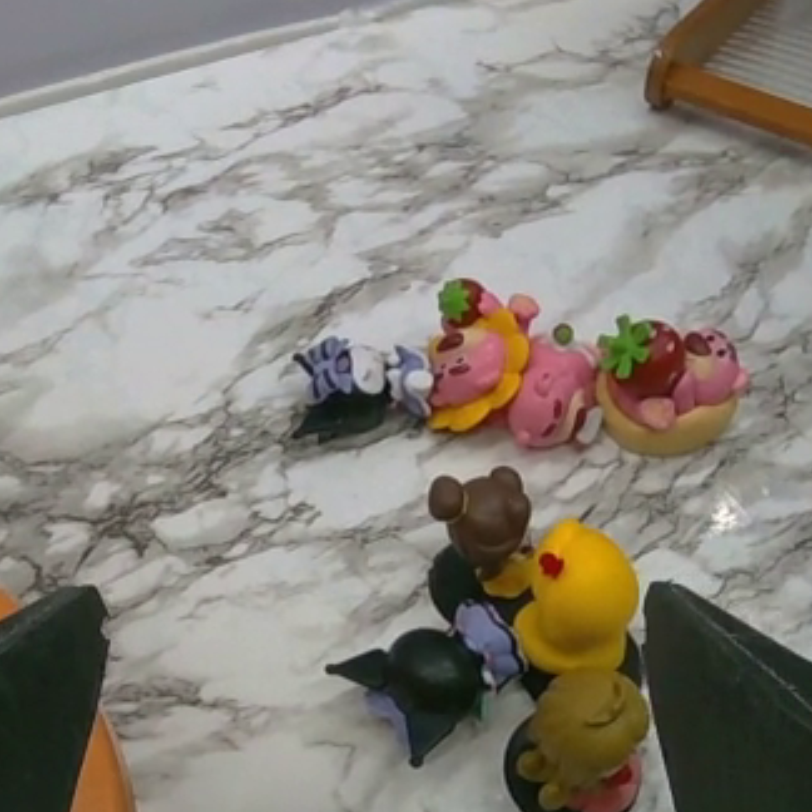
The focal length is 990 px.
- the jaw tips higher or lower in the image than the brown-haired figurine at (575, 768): higher
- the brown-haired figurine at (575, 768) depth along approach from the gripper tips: 4.5 cm
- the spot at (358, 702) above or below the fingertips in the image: below
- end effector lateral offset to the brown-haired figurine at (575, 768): right by 5.8 cm
